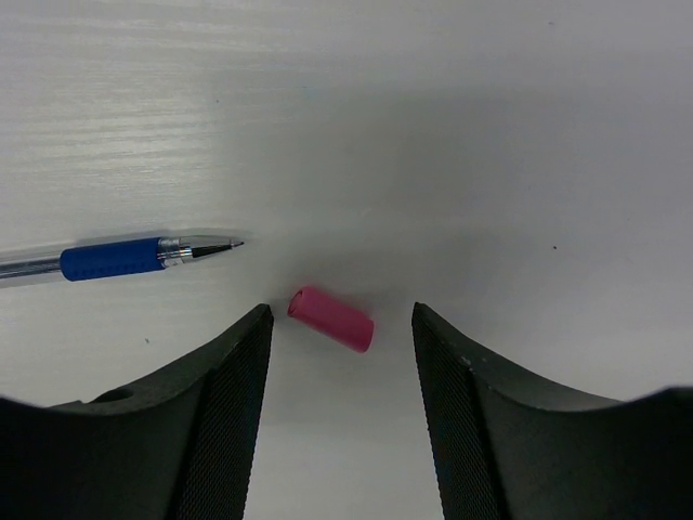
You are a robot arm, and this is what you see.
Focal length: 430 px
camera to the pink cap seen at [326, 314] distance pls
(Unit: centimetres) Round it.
15 cm
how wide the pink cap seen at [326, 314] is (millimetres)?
12 mm
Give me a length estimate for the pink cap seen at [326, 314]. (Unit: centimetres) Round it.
3 cm
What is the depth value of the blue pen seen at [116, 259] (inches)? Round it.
5 in
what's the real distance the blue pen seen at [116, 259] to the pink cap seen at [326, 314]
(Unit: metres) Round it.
0.07 m
